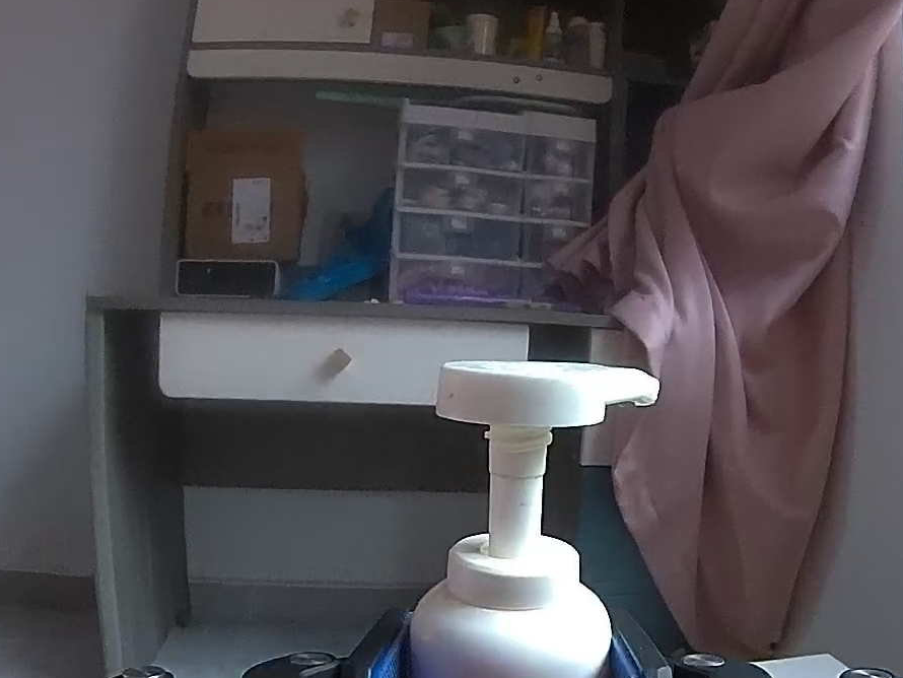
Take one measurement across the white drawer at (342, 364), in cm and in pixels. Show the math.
Real size ≈ 13.9 cm
Edge pixels: (341, 402), (344, 316)
Size in the image = sqrt((344 - 341)^2 + (402 - 316)^2) = 86 px
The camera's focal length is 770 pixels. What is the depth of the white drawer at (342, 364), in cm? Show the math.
Depth = focal length * real size / size in the image = 770 * 13.9 / 86 = 124.5 cm
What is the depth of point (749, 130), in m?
1.234
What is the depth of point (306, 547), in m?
1.928
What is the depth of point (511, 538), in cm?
12.4
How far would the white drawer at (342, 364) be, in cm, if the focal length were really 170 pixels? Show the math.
Depth = focal length * real size / size in the image = 170 * 13.9 / 86 = 27.5 cm
